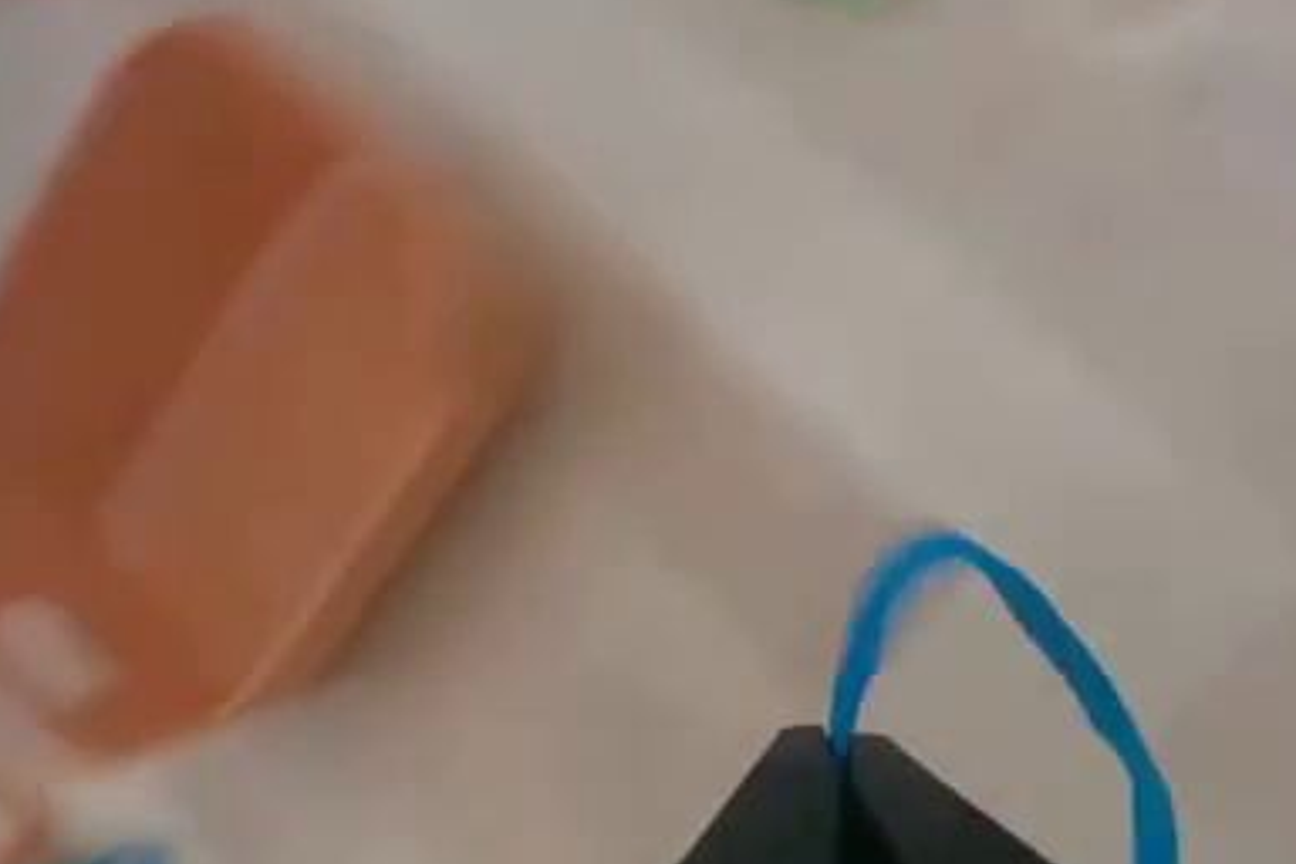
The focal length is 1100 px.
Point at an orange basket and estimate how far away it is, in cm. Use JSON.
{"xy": [241, 372], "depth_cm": 29.5}
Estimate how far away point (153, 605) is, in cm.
29.6
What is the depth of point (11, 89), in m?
0.325
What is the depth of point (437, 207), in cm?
27.7
